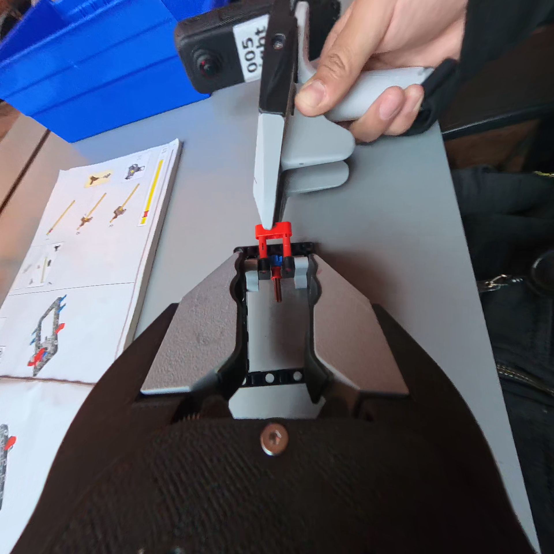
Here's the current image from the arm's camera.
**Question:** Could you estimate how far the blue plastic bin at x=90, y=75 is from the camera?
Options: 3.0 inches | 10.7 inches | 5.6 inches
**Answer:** 10.7 inches

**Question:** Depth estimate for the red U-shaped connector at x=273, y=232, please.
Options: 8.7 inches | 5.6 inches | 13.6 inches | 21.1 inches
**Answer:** 5.6 inches

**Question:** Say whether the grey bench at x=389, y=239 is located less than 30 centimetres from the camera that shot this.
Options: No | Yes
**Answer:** Yes

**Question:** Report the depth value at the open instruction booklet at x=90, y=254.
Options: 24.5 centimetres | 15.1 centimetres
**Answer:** 24.5 centimetres

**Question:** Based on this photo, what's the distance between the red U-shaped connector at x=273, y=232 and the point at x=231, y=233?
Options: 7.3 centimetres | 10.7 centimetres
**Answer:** 7.3 centimetres

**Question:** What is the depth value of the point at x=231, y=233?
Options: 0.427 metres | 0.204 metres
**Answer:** 0.204 metres

